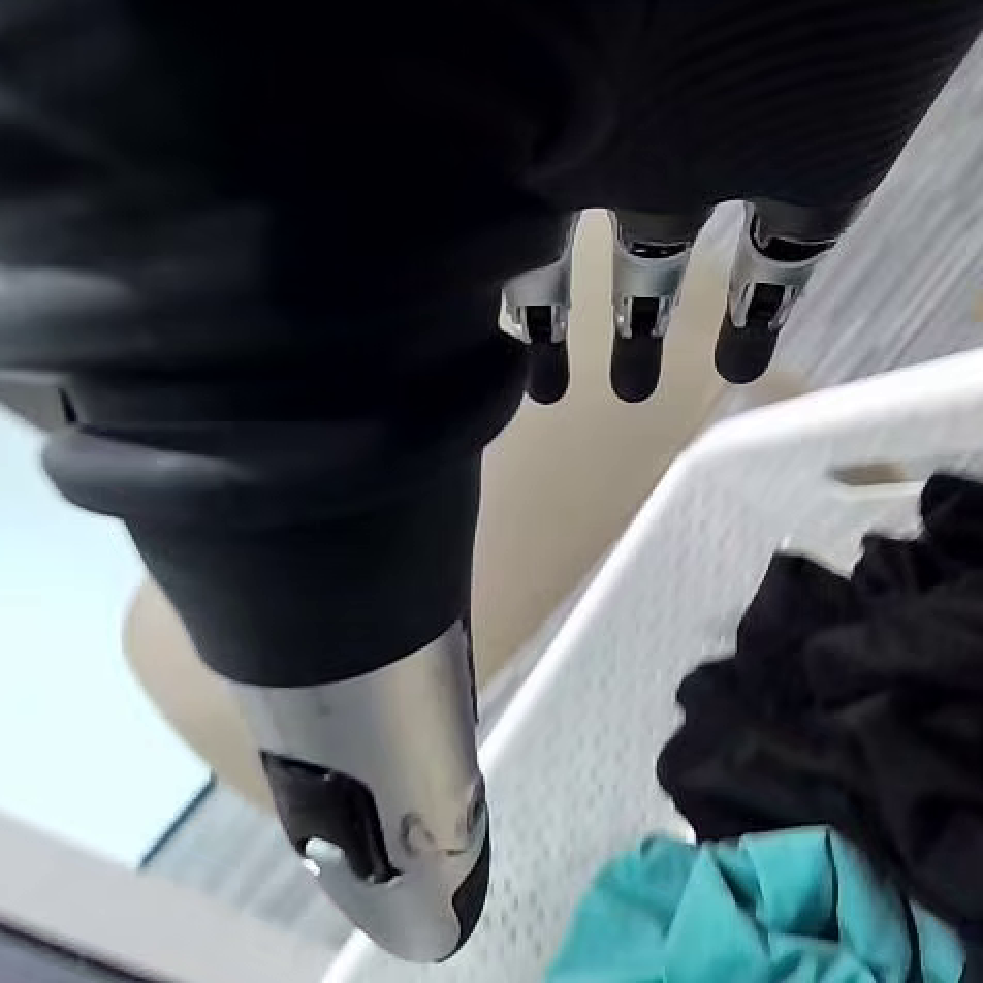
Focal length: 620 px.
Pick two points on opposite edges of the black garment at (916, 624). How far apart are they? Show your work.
Actual size ≈ 14.2 cm
Endpoints: (843, 828), (968, 482)
Size in pixels = √((968 − 843)² + (828 − 482)²) = 368 px
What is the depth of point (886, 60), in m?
0.052
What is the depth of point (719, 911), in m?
0.234
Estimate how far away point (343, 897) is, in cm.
8.1
